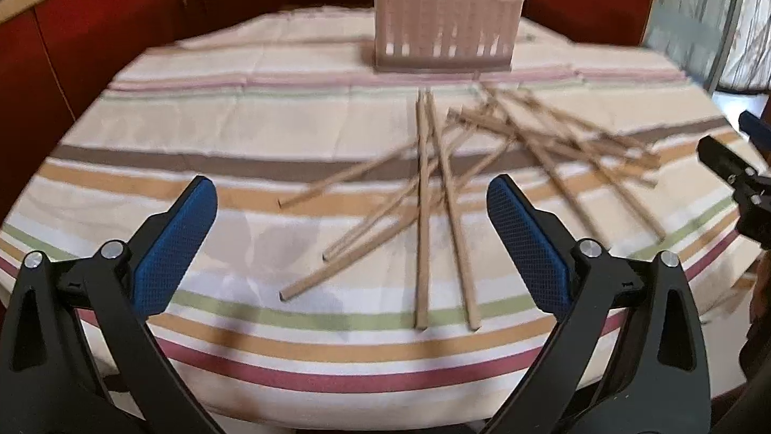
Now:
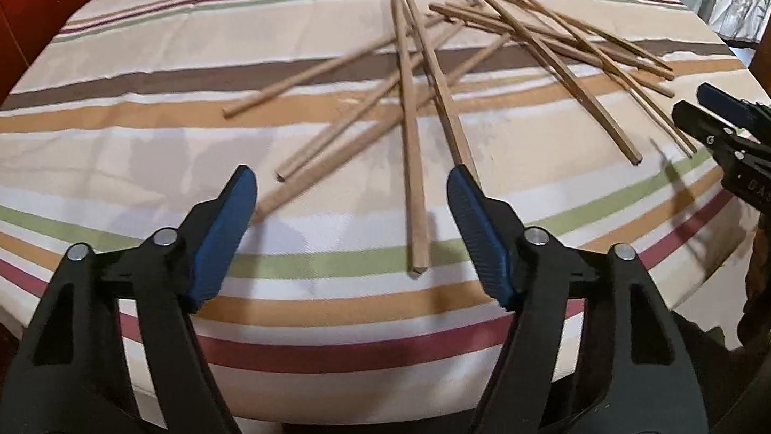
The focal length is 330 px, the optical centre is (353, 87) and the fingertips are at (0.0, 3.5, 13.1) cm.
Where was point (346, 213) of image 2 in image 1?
[372, 287]
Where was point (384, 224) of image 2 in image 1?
[398, 296]
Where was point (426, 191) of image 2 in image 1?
[431, 273]
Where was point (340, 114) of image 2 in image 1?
[372, 210]
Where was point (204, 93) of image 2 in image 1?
[259, 181]
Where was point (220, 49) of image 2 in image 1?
[269, 139]
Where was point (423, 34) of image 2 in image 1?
[440, 141]
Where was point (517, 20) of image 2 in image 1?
[520, 124]
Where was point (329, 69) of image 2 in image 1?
[363, 171]
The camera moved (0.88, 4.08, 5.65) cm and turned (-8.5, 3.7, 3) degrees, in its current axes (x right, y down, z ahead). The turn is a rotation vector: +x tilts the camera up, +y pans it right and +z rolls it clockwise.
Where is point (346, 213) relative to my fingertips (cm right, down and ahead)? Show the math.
Match in image 1: (372, 287)
Lens distortion: too large to triangulate
Depth by eye: about 14.4 cm
Right of the camera: about -0.3 cm
Down from the camera: about 5.8 cm
From the fingertips = (right, down, depth) - fingertips = (-0.3, 5.8, 14.4) - (0.0, 3.5, 13.1) = (-0.3, 2.3, 1.3) cm
Is that point where the fingertips would close? no
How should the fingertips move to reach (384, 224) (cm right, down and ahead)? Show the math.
Match in image 1: (398, 296)
Lens distortion: too large to triangulate
Depth by eye: about 13.9 cm
Right of the camera: about 1.4 cm
Down from the camera: about 6.1 cm
From the fingertips = (right, down, depth) - fingertips = (1.4, 6.1, 13.9) - (0.0, 3.5, 13.1) = (1.4, 2.6, 0.8) cm
Is that point where the fingertips would close? no
